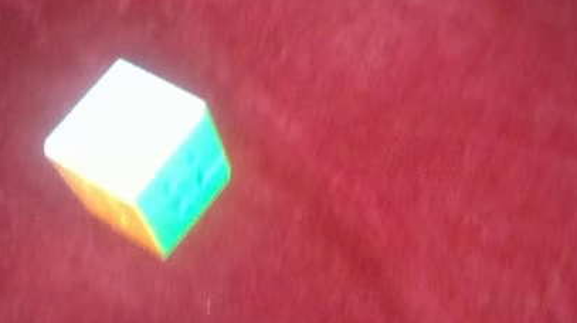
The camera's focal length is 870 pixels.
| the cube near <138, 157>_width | 8.0 centimeters. |
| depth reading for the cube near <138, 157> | 38.7 centimeters. |
